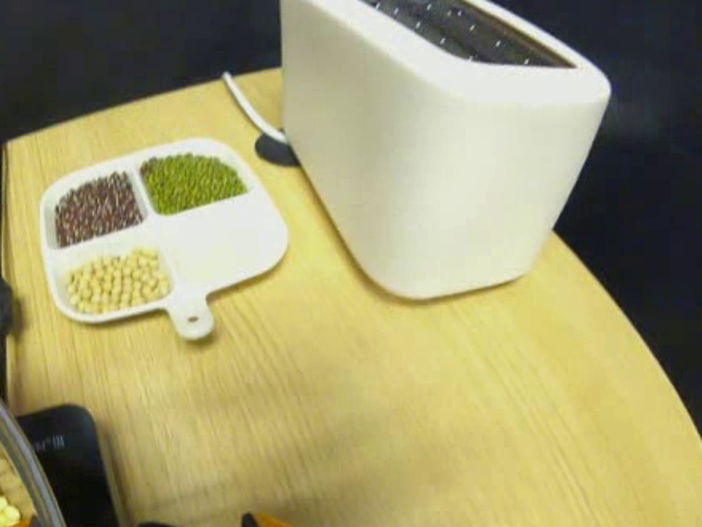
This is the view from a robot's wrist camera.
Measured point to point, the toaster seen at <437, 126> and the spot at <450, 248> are 8.6 centimetres apart.
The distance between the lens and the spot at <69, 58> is 43.6 centimetres.
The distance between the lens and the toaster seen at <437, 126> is 22.3 centimetres.
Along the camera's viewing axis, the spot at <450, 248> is 28.6 centimetres out.
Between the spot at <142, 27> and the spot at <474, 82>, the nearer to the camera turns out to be the spot at <474, 82>.
